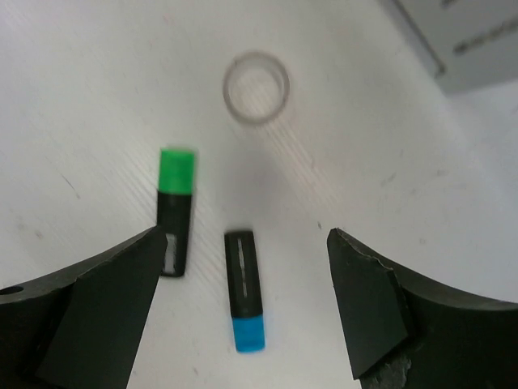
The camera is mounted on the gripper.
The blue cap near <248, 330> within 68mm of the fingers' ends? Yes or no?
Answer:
No.
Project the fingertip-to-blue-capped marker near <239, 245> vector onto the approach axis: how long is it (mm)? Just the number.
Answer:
48
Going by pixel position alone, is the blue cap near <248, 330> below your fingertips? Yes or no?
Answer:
Yes.
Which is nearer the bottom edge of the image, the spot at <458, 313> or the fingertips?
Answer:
The spot at <458, 313>.
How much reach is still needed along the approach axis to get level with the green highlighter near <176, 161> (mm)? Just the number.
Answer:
87
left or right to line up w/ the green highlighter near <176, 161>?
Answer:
left
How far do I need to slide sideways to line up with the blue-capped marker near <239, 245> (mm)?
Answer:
left 9
